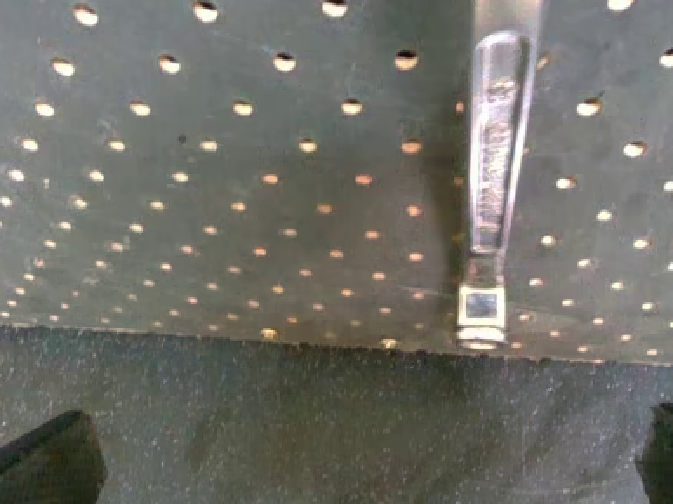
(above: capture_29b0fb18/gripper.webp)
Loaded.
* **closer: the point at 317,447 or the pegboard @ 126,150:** The pegboard @ 126,150
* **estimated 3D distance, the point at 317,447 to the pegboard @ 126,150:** 15 centimeters
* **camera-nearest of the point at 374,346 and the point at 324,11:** The point at 324,11
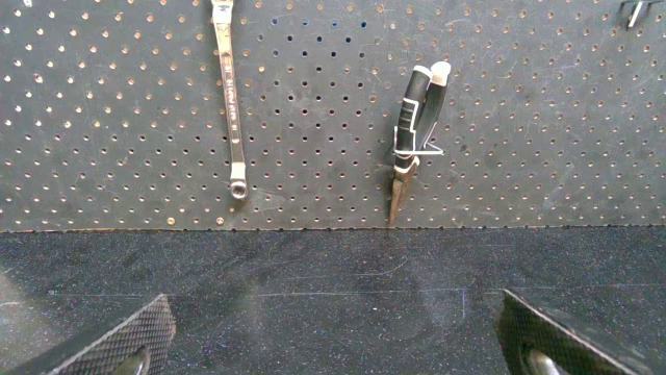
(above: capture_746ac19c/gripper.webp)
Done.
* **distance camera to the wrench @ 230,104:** 30 centimeters
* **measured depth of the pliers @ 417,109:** 28 centimeters
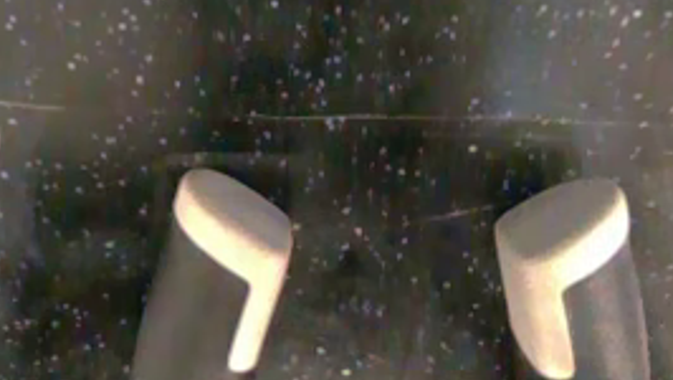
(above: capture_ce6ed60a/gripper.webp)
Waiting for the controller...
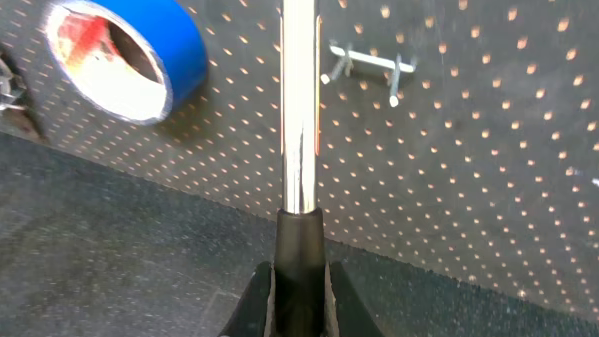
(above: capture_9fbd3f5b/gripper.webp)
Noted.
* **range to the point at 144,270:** 35 centimeters
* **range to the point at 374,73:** 22 centimeters
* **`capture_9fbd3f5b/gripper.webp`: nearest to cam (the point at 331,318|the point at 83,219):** The point at 331,318
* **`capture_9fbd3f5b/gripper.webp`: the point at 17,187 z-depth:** 40 centimeters
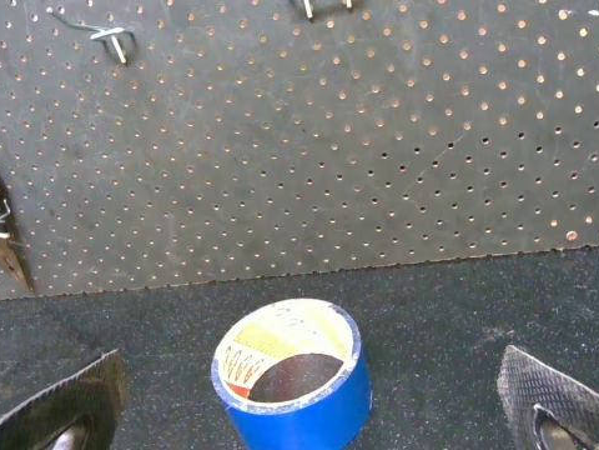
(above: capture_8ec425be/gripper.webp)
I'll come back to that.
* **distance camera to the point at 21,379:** 35 centimeters
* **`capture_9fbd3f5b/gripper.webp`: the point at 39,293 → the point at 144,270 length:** 10 centimeters
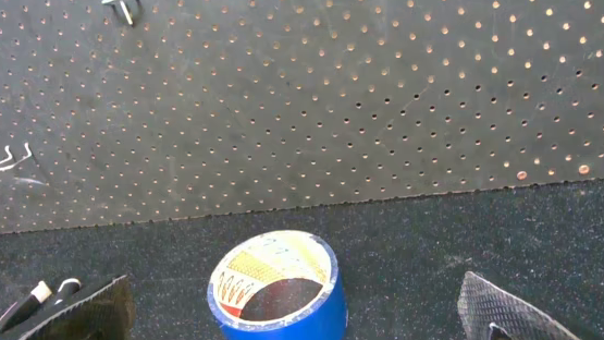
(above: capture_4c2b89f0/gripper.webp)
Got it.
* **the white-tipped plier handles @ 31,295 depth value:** 35 centimeters
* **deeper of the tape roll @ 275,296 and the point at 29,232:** The point at 29,232
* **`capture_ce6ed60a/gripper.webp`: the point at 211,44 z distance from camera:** 9 centimeters
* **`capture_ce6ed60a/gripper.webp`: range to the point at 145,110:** 9 centimeters
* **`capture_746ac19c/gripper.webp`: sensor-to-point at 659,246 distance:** 37 centimeters
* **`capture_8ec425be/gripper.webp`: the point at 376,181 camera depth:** 34 centimeters
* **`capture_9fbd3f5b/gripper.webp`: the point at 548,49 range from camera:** 18 centimeters
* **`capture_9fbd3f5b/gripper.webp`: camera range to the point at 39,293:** 33 centimeters
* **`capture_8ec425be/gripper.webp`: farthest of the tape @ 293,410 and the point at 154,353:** The point at 154,353
